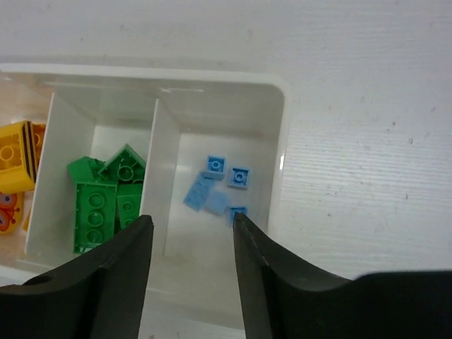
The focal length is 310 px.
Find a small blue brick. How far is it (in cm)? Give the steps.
Position in the image: (238, 174)
Endpoints: (237, 187), (240, 167)
Apparent size = sqrt((240 - 237)^2 + (187 - 167)^2) = 20 px
Real size: about 1.7 cm
Depth = focal length * real size / apparent size = 310 * 1.7 / 20 = 26.4 cm
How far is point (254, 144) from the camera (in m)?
0.262
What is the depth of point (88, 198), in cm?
24.1
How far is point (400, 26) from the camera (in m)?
0.252
